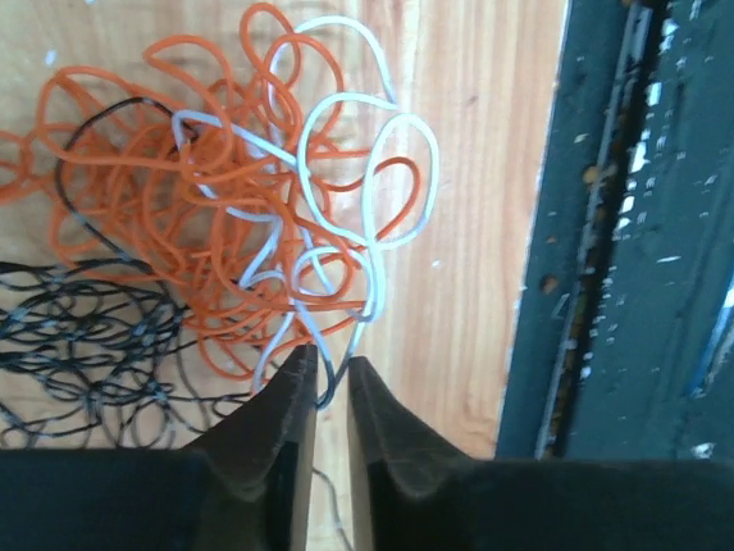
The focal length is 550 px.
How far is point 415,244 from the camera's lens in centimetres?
20.7

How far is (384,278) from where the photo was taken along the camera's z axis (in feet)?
0.683

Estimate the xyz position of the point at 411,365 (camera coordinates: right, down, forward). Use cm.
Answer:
(1.8, 3.7, 22.9)

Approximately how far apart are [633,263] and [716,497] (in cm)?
22.4

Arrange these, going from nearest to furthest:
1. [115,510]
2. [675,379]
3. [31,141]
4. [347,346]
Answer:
1. [115,510]
2. [31,141]
3. [347,346]
4. [675,379]

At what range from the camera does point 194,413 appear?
0.693 feet

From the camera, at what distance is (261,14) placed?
0.534ft

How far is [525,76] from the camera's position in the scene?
0.192 m

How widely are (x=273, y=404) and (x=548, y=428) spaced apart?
0.210m

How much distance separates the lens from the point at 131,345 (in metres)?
0.188

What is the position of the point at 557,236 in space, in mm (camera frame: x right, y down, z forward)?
(78, -16, 231)

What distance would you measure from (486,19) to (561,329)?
136 mm

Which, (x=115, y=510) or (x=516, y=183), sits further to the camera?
(x=516, y=183)

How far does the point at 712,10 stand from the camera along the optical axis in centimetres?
20.1

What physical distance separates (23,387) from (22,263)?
0.159 ft

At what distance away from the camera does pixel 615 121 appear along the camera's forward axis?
0.216 metres

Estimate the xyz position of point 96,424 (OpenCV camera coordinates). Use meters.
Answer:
(-0.103, 0.057, 0.201)

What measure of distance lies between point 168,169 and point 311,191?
0.047m

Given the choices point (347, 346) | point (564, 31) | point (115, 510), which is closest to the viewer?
point (115, 510)

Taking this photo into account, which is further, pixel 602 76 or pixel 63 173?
pixel 602 76

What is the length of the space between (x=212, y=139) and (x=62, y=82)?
45 millimetres

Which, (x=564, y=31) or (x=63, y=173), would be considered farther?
(x=564, y=31)

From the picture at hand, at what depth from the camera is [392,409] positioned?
10.1cm
